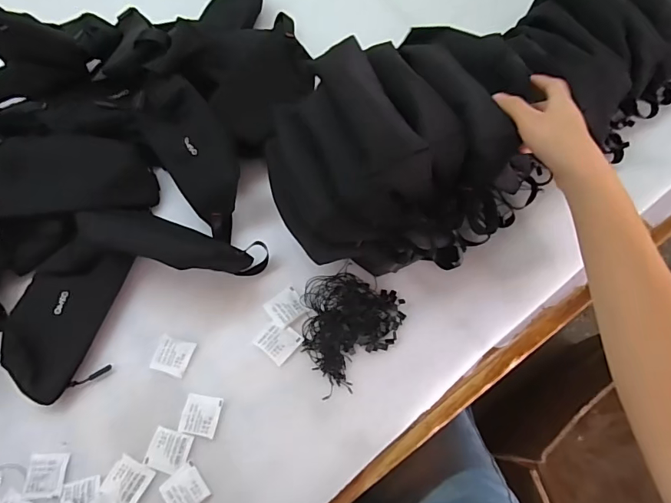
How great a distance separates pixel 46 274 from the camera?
49.9 centimetres

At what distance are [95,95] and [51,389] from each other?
1.277 feet

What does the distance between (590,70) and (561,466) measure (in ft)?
3.02

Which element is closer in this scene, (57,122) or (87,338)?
(87,338)

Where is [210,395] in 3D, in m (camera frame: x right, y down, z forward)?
(-0.133, 0.153, 0.460)

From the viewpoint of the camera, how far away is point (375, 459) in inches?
17.24

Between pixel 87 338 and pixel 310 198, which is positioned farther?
pixel 87 338

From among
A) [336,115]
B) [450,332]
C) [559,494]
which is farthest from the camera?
[559,494]

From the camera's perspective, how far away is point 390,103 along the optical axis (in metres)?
0.40

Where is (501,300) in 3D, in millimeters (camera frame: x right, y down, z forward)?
(192, 56, 499)

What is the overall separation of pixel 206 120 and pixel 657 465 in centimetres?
52.6

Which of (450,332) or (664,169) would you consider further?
(664,169)

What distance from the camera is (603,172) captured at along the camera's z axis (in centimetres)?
35.2

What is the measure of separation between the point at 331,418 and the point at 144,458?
0.20 metres

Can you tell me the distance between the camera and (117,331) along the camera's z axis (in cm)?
49.7

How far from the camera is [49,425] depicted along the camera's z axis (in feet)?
1.50

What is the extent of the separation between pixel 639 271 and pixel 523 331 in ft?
0.57

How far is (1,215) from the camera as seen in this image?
515mm

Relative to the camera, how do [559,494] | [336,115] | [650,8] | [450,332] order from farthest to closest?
[559,494] > [650,8] > [450,332] > [336,115]

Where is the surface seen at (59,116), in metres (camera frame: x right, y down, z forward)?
(-0.354, -0.173, 0.554)

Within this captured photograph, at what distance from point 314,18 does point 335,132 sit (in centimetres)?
41.5

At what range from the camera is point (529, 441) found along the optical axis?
0.93 metres

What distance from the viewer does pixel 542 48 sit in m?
0.54
